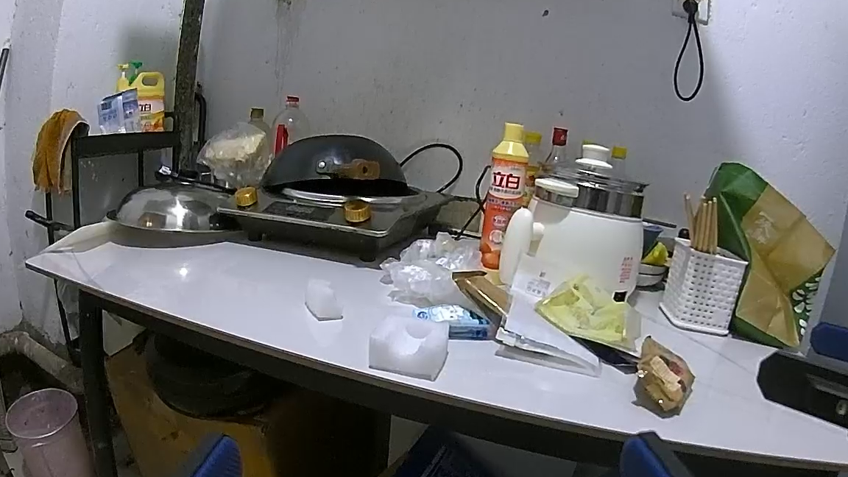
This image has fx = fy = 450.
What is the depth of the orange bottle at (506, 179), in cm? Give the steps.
Physical size: about 21.6 cm
Edges: (492, 269), (516, 123)
Size in the image = sqrt((516 - 492)^2 + (269 - 123)^2) = 148 px
Depth = focal length * physical size / size in the image = 450 * 21.6 / 148 = 65.7 cm
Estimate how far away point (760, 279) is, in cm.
52.9
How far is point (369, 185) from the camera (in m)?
0.825
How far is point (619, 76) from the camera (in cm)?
83.2
